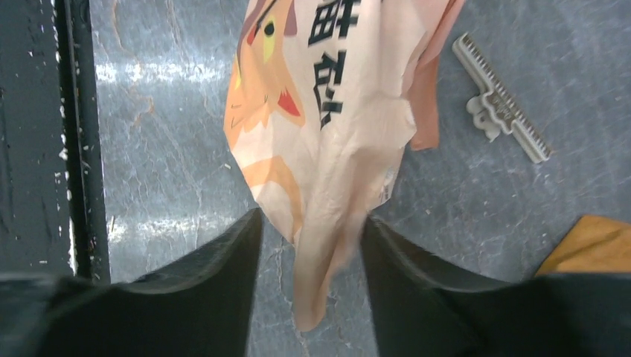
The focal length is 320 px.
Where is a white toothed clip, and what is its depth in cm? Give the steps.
Location: (493, 109)
Endpoints: (473, 119), (510, 94)
Span in the image = sqrt((510 - 473)^2 + (119 - 94)^2) = 45 px
Actual span: about 4.2 cm
Distance from the camera = focal length * actual span / span in the image = 320 * 4.2 / 45 = 29.9 cm
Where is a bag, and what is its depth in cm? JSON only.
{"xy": [332, 100], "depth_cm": 11.0}
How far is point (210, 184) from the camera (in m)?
0.268
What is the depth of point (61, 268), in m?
0.250
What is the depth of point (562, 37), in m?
0.323
